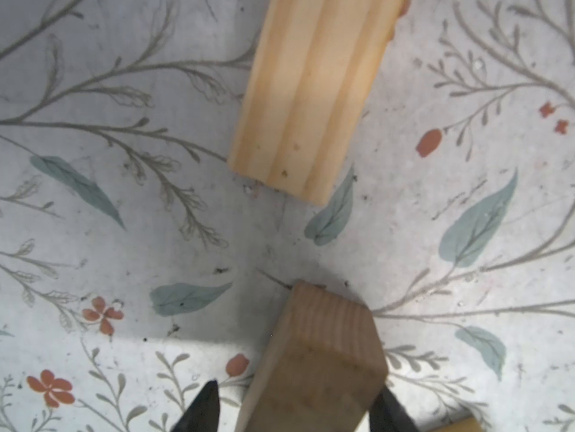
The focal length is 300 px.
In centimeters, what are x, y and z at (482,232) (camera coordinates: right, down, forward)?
(6.2, 0.5, 9.4)

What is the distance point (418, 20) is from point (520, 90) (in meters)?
0.03

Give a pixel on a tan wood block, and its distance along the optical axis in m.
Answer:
(310, 376), 0.079 m

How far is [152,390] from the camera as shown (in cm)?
12.2

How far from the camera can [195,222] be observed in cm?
10.1

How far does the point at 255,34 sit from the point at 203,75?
0.061 feet

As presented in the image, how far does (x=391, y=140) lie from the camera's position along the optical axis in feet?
0.29

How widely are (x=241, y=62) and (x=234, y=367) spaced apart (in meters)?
0.10

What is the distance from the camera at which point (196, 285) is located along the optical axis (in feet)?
0.35

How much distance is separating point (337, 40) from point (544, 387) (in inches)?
5.30

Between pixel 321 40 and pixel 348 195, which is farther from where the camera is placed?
pixel 348 195

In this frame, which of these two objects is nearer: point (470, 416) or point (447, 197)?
point (447, 197)

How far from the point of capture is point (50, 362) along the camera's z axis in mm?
123

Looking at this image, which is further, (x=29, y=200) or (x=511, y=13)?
(x=29, y=200)

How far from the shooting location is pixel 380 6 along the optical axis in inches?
2.71

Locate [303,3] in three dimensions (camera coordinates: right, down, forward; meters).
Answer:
(0.004, -0.045, 0.070)

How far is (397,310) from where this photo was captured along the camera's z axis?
0.10 m

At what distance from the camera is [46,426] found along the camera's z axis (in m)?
0.13
